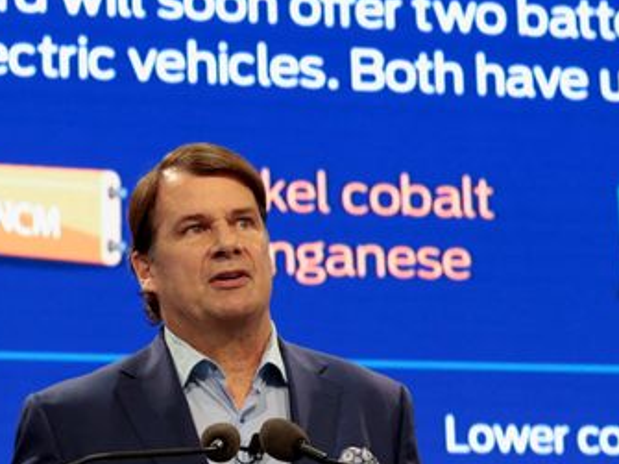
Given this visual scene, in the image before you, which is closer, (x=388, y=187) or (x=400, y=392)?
(x=400, y=392)

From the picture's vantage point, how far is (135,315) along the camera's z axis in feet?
22.1

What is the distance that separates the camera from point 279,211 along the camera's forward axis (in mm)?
6941

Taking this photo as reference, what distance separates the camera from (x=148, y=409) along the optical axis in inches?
193

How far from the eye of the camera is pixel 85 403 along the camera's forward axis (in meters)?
4.89

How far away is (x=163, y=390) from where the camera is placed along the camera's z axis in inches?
195

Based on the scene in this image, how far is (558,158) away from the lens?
726cm

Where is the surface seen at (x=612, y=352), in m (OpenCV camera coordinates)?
(0.56, 0.22, 7.13)

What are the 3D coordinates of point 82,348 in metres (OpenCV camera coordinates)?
(-0.39, 0.20, 6.67)

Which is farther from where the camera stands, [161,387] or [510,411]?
[510,411]

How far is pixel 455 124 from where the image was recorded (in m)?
7.20

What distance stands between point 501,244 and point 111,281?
813 mm

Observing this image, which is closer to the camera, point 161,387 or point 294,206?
point 161,387

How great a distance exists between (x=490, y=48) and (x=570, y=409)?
2.40 ft

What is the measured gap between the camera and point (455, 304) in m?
7.05

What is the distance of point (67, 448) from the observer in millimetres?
4815

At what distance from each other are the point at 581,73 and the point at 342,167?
576 millimetres

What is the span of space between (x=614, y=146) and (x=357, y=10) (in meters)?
0.56

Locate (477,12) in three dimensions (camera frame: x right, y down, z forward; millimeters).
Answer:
(316, -413, 7301)

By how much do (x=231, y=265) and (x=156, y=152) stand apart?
1.86 metres

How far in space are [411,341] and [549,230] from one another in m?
0.40
